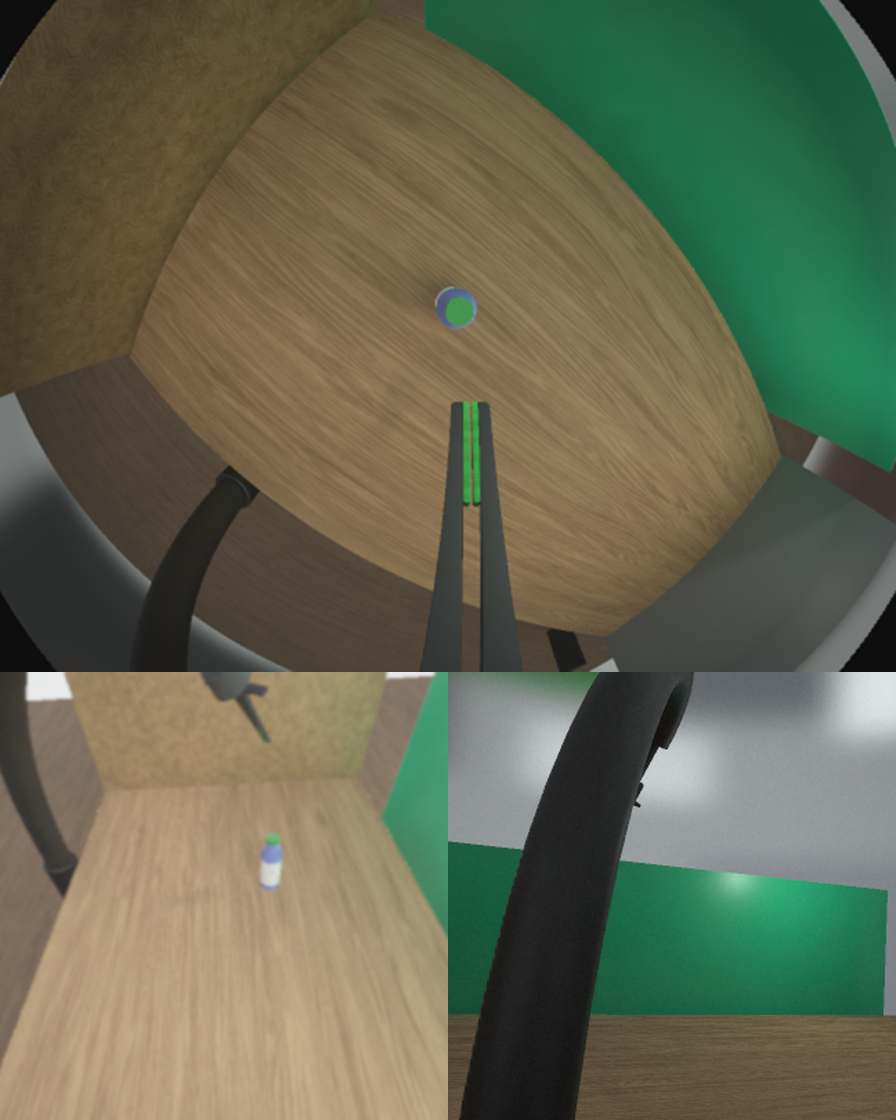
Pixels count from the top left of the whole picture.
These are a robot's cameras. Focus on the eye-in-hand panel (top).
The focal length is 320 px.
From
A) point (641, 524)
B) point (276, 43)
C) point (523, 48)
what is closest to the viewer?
point (276, 43)

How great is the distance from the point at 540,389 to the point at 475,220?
291 millimetres

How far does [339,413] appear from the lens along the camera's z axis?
19.80 inches

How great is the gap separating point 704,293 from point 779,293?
226 millimetres

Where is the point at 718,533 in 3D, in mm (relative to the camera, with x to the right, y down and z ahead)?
(898, 656, 643)

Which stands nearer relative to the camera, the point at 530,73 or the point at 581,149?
the point at 581,149

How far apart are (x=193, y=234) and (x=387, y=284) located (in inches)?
15.37

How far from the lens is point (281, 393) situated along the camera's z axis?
1.617ft

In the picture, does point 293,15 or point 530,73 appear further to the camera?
point 530,73

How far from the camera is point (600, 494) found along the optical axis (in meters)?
0.561

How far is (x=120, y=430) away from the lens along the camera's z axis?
4.642 ft

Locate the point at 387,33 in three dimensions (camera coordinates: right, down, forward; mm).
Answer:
(-112, -556, 394)

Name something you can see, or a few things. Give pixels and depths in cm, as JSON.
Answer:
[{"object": "bottle", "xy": [455, 307], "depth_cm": 33.4}]

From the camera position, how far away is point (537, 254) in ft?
1.564

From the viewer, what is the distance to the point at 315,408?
0.499 m

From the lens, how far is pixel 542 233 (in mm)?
471

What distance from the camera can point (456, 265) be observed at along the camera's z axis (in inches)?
18.66

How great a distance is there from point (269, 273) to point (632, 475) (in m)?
0.794
